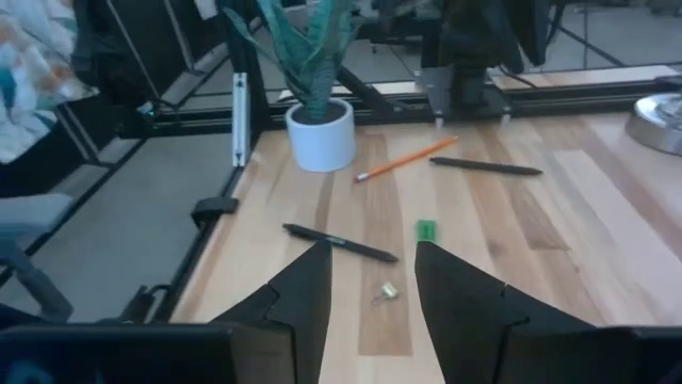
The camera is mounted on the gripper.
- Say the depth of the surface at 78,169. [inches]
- 86.4 inches
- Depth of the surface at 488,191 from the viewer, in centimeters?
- 44.0 centimeters
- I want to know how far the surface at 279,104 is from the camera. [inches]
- 25.2 inches
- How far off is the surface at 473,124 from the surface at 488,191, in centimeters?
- 17.6 centimeters
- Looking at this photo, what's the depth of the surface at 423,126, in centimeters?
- 58.4 centimeters
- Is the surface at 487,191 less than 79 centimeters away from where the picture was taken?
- Yes
